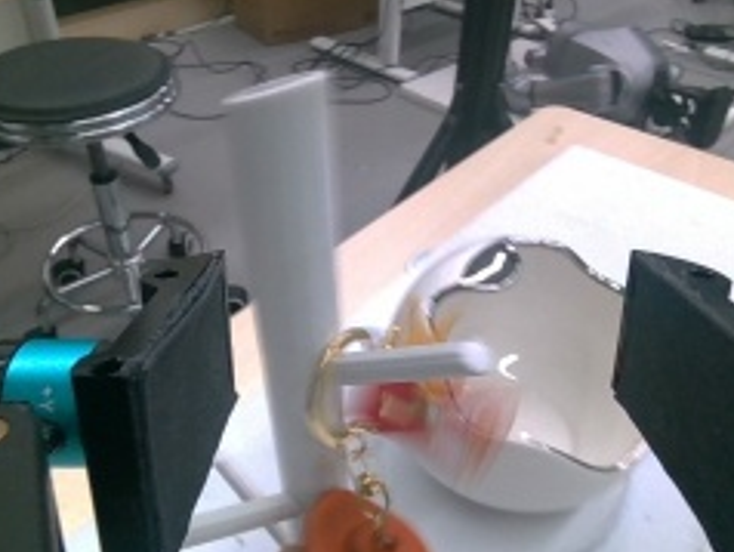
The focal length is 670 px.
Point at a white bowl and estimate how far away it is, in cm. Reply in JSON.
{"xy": [513, 272], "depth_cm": 31.7}
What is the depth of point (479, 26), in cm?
137.0
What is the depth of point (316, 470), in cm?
18.6
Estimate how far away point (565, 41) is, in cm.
200.1
